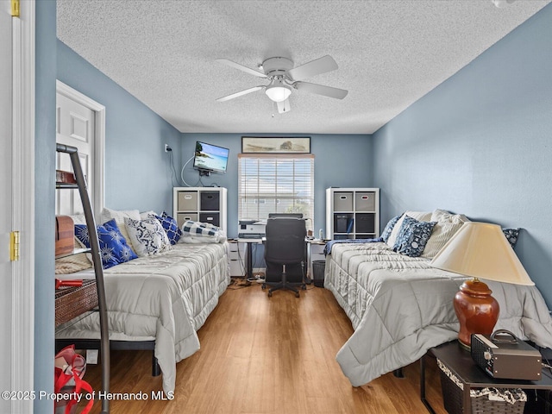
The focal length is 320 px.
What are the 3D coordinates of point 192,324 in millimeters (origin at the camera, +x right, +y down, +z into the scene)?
(-601, 851, 2289)

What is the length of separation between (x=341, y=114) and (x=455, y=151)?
173 centimetres

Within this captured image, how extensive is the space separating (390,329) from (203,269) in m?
1.74

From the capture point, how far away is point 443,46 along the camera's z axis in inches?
98.8

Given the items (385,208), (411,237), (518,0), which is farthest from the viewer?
(385,208)

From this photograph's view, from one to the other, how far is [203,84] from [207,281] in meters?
2.03

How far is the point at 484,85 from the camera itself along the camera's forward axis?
8.73 ft

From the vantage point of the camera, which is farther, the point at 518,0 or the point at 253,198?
the point at 253,198

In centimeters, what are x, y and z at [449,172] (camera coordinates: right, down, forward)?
(175, -35, 320)

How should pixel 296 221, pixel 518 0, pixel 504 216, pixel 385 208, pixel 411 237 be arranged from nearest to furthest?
pixel 518 0 → pixel 504 216 → pixel 411 237 → pixel 296 221 → pixel 385 208

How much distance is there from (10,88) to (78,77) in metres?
2.08

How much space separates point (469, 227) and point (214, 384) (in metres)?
1.81

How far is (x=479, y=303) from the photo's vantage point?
1674mm

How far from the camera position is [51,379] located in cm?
113

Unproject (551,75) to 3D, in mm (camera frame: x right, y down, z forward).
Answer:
(1748, -834, 2010)

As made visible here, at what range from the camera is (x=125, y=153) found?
3520 mm

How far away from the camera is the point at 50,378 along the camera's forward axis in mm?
1121

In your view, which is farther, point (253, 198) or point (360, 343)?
point (253, 198)

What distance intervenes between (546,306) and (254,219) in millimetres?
4187

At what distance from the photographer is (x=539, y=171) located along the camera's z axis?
6.91 ft

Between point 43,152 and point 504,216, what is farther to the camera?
point 504,216

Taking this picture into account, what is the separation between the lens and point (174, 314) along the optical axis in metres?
2.15

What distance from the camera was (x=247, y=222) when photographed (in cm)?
532
